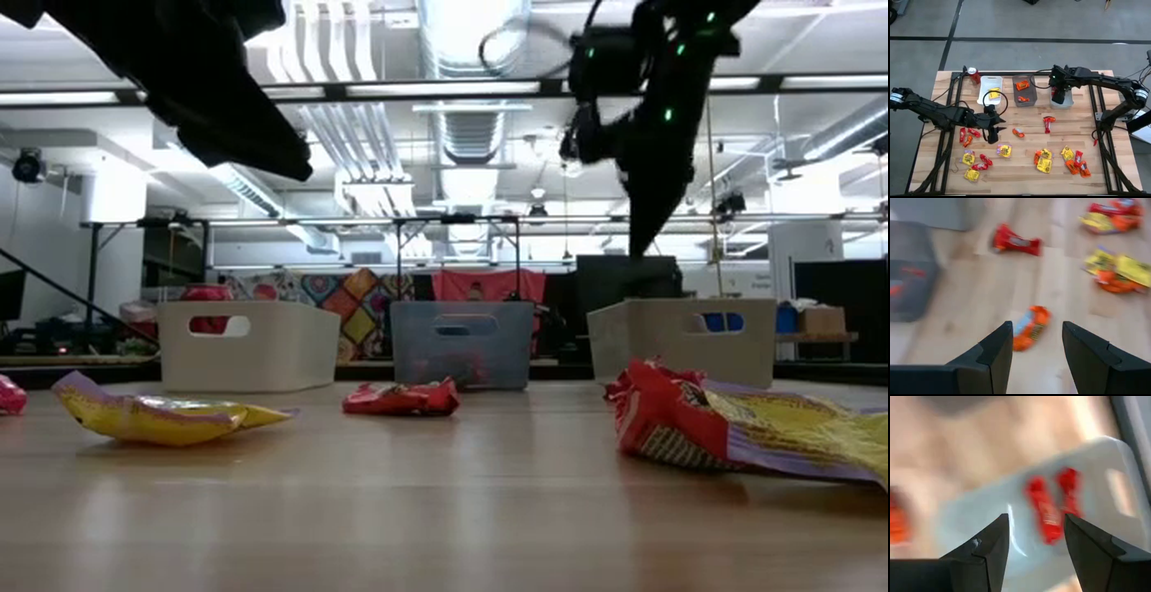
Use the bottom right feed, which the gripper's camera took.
Operator: distance left right from fingers to the white bin located at x=1112, y=505?
Robot: For the fingers to line up with the white bin located at x=1112, y=505, the hand should shift 10.0 centimeters right.
Operator: What is the forward (approach-axis) distance from the jaw tips to the white bin located at x=1112, y=505?
Robot: The axial distance from the jaws to the white bin located at x=1112, y=505 is 10.6 centimeters.
